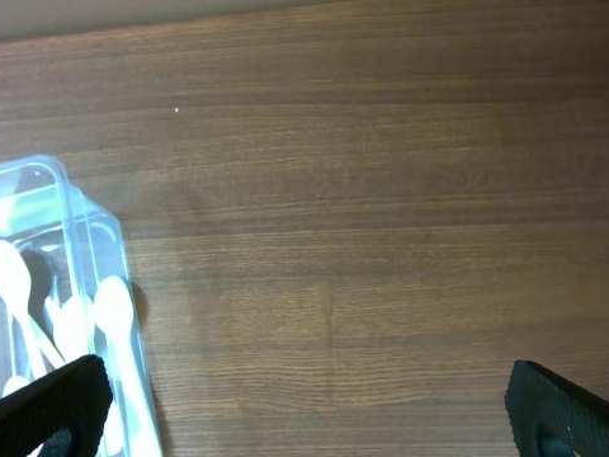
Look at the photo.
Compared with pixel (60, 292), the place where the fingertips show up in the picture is lower.
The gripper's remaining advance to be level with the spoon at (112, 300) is 0.213 m.
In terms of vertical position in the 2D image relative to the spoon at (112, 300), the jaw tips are further down.
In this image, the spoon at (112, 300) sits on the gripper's left.
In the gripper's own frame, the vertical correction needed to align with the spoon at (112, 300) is 0.126 m down.
